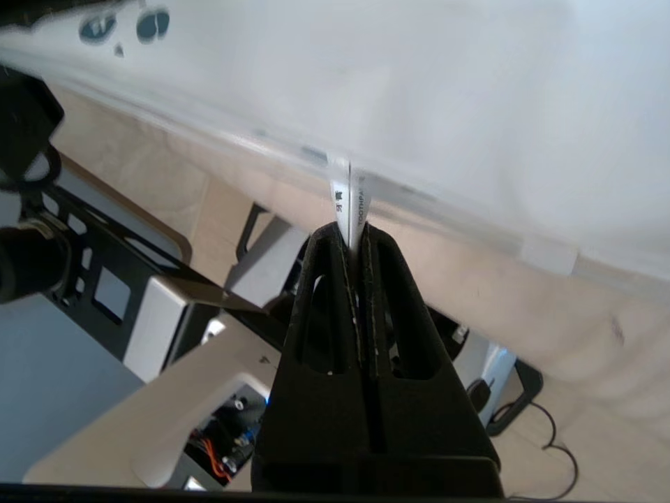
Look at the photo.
Prompt: Depth estimate for pixel 257,355, please.
A) 17 inches B) 5 inches C) 9 inches D) 3 inches
Response: A

Prompt: How far is pixel 613,108 to pixel 257,355?
A) 15 inches B) 8 inches C) 28 inches
Response: A

Prompt: How far away does pixel 229,334 sit from the point where this was shot?
A) 51 inches B) 18 inches C) 86 inches D) 30 inches
Response: B

Prompt: Please give distance of pixel 40,385 from pixel 228,215.
A) 15 inches B) 24 inches C) 39 inches
Response: B

Prompt: In the actual world, pixel 229,334 is how far from pixel 163,281?
A) 7 inches B) 4 inches C) 13 inches
Response: B

